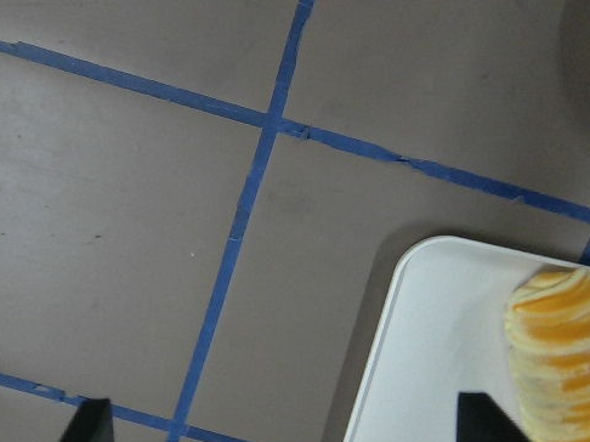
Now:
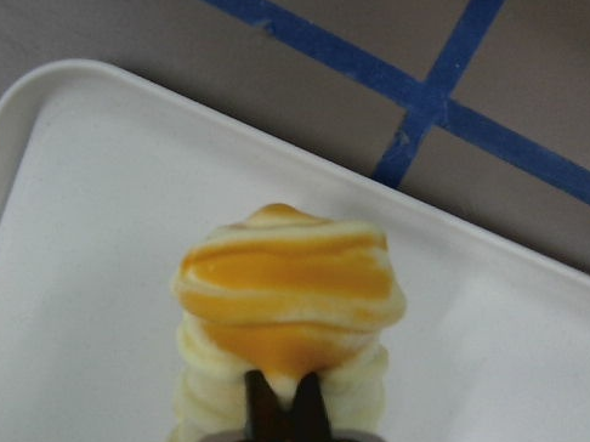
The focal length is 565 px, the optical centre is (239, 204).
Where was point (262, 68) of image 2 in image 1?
[521, 219]
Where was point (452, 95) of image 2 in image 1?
out of view
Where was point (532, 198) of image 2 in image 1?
out of view
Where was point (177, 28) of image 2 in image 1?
[476, 208]
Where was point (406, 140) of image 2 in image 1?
out of view
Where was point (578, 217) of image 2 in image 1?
out of view
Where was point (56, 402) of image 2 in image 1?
[429, 402]
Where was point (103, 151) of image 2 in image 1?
[444, 273]
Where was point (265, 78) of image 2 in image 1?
[522, 223]
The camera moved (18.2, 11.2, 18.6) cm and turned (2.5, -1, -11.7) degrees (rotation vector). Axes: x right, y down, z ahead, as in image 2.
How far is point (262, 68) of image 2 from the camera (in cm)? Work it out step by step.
Same point in image 1: (521, 219)
Lens distortion: small
Without the rotation = (521, 219) rotated by (-2.5, 1, 11.7) degrees = (523, 302)
Disparity in x = 523 − 262 = 261 px
Pixels from centre = 523 − 239 = 284 px
Depth = (focal length × move right − pixels from centre × move ahead) / disparity = (565 × 18.2 − 284 × 18.6) / 261 = (10283 − 5282.4) / 261 = 5000.6 / 261 = 19.2 cm
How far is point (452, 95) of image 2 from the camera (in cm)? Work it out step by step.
Same point in image 1: out of view, so can't triangulate
Estimated depth ≈ 18.8 cm
